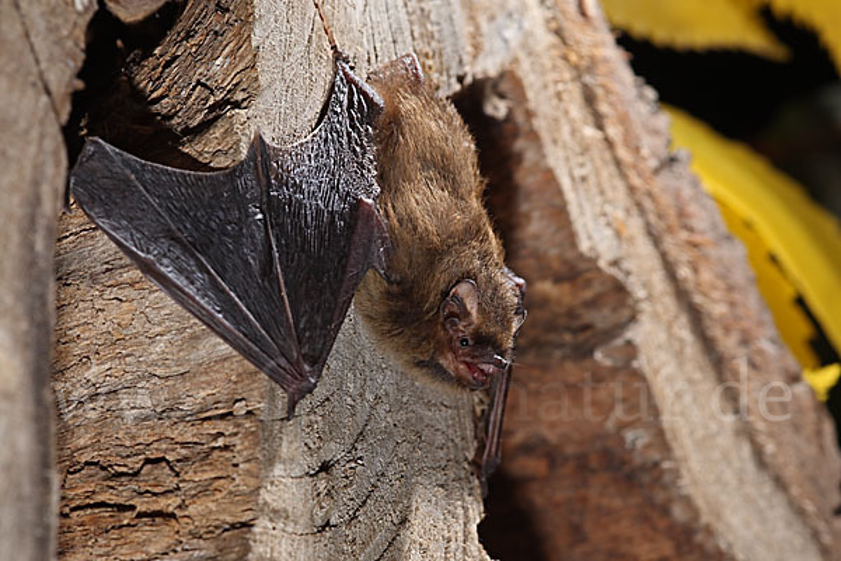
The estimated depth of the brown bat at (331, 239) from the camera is 20.2 cm.
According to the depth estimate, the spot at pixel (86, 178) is 17.9 cm from the camera.
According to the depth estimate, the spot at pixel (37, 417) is 14.5 cm from the camera.
